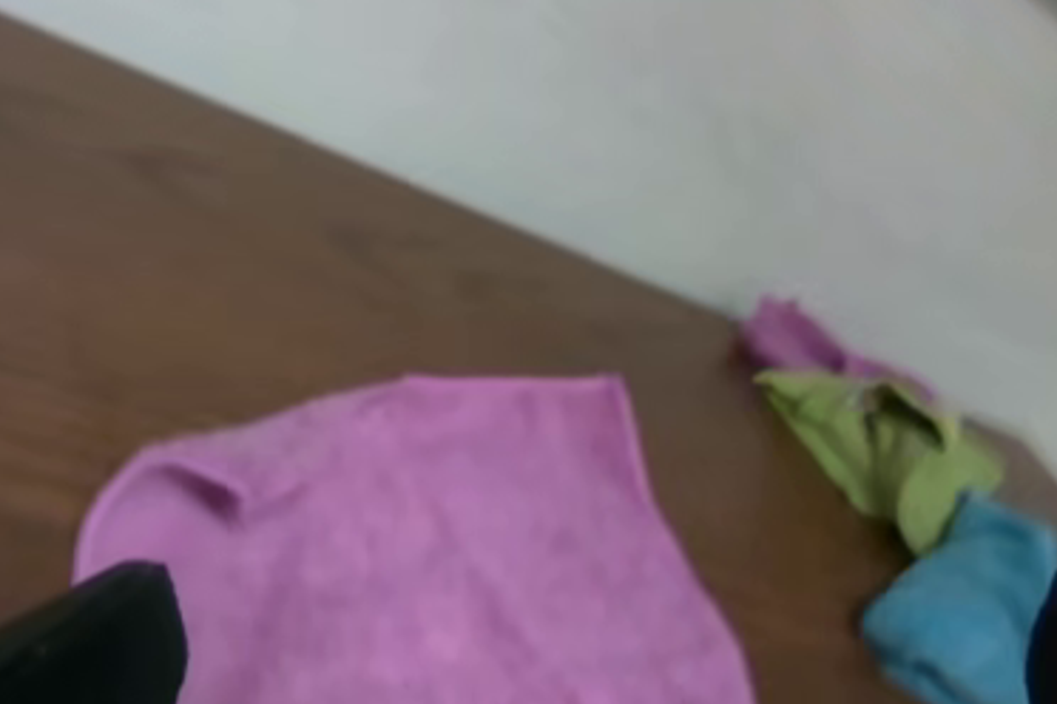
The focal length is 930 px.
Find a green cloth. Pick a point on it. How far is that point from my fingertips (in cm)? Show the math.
Where the fingertips would meet: pixel (588, 615), depth: about 9.5 cm
Green cloth: pixel (904, 461), depth: about 65.3 cm
Ahead = object depth - fingertip depth = 65.3 - 9.5 = 55.8 cm
Right of the fingertips: about 21.8 cm
Down from the fingertips: about 8.8 cm
Distance = sqrt(ahead^2 + right^2 + down^2) = sqrt(55.8^2 + 21.8^2 + 8.8^2) = 60.6 cm
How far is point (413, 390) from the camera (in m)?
0.462
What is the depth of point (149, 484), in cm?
33.2
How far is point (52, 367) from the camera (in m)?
0.352
